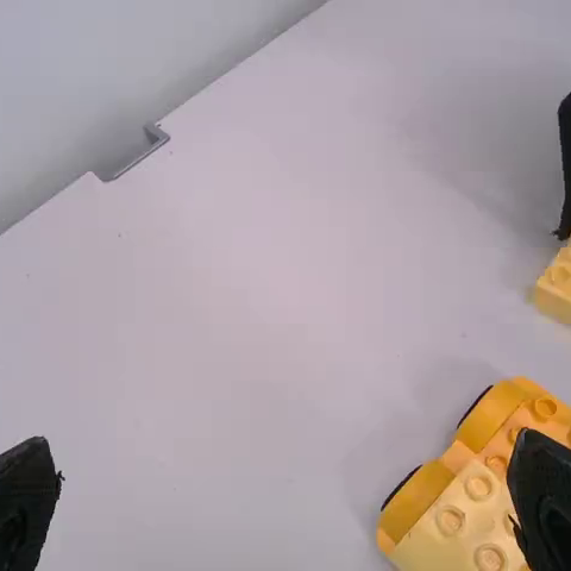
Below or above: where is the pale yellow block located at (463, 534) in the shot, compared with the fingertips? Below.
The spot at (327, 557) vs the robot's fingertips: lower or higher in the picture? Lower.
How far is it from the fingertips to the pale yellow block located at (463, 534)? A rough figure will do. 10 cm.
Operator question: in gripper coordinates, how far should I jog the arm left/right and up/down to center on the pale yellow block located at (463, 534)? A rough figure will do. Right by 6 cm, then down by 7 cm.
